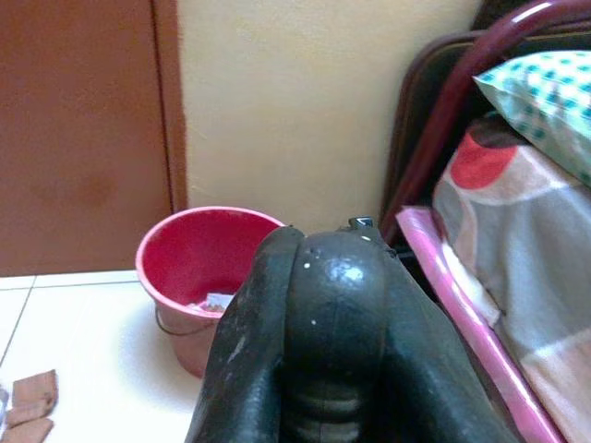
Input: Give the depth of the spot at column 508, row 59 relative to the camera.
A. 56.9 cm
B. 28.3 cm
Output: A.
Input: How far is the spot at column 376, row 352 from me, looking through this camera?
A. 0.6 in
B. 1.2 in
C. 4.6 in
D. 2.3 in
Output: D.
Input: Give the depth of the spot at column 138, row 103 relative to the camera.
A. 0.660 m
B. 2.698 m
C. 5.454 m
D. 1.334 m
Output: A.
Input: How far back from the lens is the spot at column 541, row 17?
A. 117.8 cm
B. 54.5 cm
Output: B.
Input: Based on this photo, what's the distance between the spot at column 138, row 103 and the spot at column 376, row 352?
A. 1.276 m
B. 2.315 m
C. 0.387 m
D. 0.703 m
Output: D.
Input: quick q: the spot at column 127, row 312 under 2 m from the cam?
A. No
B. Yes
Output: B.
